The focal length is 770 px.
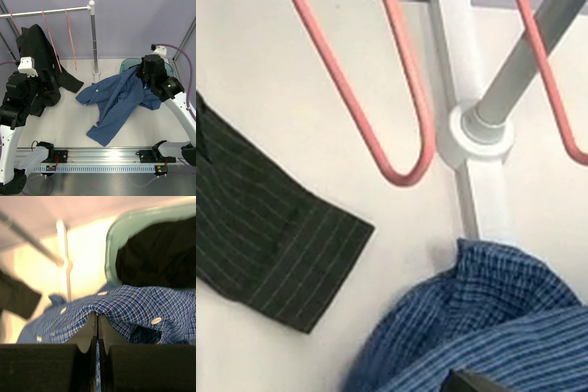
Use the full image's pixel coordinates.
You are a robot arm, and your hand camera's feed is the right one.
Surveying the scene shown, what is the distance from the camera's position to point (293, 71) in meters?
0.67

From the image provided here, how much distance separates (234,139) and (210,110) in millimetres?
29

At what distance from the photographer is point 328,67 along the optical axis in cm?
65.7

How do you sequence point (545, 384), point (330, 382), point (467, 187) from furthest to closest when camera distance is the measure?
point (467, 187) → point (330, 382) → point (545, 384)

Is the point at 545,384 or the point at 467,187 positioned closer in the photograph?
the point at 545,384

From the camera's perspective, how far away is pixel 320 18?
706mm

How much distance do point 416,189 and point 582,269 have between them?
0.14m

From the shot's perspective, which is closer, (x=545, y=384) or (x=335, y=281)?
(x=545, y=384)

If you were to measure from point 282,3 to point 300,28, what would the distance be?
33 mm

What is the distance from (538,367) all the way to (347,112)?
27.7 cm

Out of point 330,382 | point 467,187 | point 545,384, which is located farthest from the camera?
point 467,187

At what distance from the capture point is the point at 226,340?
0.52m

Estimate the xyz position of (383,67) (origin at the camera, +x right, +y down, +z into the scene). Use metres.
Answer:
(-0.011, -0.110, 0.694)

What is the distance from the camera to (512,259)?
0.56 m

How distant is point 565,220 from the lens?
660mm

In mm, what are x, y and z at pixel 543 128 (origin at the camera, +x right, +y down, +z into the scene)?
(125, -55, 704)

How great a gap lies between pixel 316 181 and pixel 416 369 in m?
0.20

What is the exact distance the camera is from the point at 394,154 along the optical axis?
64.9cm

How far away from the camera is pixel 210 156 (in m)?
0.59

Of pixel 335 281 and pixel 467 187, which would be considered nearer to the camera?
pixel 335 281

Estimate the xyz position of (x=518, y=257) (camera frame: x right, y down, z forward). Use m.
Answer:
(0.086, 0.045, 0.565)

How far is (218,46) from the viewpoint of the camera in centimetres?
65.9

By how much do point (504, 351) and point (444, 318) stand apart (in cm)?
7.5
